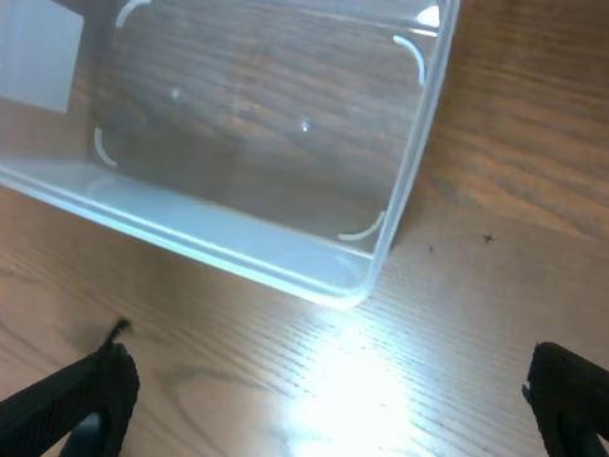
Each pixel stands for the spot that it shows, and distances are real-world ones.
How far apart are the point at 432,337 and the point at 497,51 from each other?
19.5 centimetres

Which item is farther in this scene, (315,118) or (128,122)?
(128,122)

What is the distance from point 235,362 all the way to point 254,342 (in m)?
0.026

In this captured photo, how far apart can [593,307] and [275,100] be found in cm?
25.9

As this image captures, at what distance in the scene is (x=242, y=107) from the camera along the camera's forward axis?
327 millimetres

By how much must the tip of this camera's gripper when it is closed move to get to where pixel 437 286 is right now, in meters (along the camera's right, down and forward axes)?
(0.086, 0.005, 0.184)

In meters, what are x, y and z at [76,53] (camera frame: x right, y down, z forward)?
(-0.189, -0.146, 0.351)

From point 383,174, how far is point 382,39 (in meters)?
0.094

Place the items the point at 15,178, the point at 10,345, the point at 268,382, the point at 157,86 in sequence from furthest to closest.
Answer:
1. the point at 10,345
2. the point at 157,86
3. the point at 268,382
4. the point at 15,178

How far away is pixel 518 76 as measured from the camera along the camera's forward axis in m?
0.254

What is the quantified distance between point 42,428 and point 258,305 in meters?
0.264

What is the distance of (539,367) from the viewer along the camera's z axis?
90 mm

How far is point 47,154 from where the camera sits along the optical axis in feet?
1.174

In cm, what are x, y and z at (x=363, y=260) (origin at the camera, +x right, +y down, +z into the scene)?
(4.3, 2.3, 29.5)

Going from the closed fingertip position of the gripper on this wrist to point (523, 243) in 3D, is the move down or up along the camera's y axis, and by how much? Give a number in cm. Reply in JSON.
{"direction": "up", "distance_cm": 2.5}

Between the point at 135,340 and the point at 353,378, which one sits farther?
the point at 135,340

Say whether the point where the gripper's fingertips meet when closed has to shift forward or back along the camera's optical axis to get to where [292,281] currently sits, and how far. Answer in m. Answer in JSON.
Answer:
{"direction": "forward", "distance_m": 0.122}

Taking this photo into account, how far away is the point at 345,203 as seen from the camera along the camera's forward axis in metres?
0.300

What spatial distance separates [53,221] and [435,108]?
0.363 m

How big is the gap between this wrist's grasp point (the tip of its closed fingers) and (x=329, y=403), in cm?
23.9

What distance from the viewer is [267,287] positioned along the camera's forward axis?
32.7 centimetres

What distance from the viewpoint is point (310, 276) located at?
223 millimetres

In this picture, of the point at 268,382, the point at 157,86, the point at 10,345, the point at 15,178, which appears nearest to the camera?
the point at 15,178

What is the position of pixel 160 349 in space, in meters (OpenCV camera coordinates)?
(-0.126, 0.106, 0.368)

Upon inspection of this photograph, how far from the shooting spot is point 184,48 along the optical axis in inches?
13.55

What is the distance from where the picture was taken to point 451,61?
0.269 m

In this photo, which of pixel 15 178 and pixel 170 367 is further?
pixel 170 367
